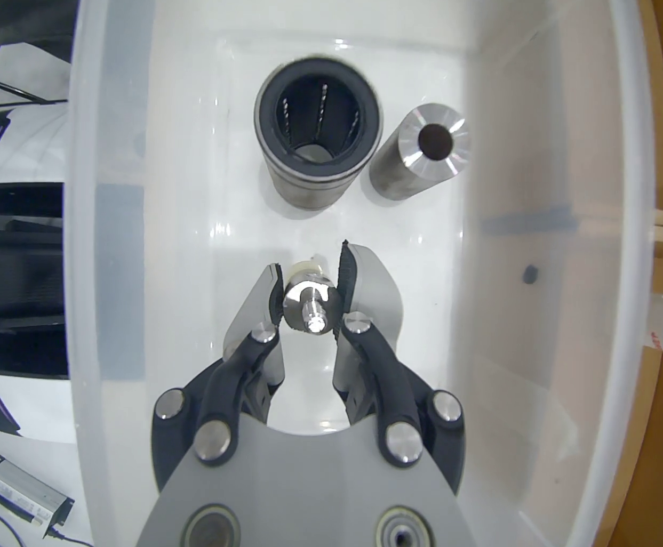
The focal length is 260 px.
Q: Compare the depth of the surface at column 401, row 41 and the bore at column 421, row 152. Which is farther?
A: the surface at column 401, row 41
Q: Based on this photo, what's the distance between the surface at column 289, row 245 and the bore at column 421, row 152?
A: approx. 9.5 cm
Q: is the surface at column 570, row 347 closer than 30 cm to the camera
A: yes
